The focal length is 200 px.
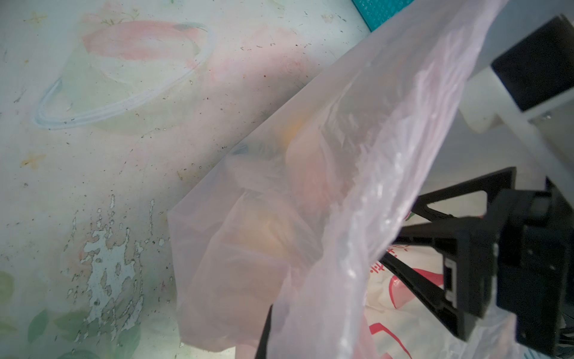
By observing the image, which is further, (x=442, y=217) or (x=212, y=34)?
(x=212, y=34)

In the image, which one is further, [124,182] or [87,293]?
[124,182]

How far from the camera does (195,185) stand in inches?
10.84

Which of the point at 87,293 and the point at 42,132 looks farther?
the point at 42,132

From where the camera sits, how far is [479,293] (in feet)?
0.325

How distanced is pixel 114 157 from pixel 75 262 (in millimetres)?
125

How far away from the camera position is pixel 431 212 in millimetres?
179

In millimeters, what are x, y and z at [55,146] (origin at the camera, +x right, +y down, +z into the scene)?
(-290, -61, 260)

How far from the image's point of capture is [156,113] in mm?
294

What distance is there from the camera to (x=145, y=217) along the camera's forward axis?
0.256 m

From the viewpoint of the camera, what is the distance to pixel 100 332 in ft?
0.716

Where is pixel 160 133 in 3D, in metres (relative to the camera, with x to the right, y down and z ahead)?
(-0.170, -0.083, 0.287)

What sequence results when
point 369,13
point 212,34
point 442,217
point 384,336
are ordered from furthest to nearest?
point 369,13 → point 212,34 → point 384,336 → point 442,217

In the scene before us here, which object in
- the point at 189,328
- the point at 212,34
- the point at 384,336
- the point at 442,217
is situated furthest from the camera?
the point at 212,34

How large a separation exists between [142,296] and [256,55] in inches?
14.90

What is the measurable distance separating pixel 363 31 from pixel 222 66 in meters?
0.301

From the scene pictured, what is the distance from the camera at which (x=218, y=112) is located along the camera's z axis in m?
0.311

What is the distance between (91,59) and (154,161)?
0.602 ft

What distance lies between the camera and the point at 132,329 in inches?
8.81

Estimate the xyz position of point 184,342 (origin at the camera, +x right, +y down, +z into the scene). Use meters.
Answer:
(-0.107, 0.153, 0.226)

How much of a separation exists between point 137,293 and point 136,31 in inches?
14.62

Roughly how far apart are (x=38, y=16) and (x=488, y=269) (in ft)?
1.915

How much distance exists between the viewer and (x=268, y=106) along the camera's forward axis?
12.98 inches
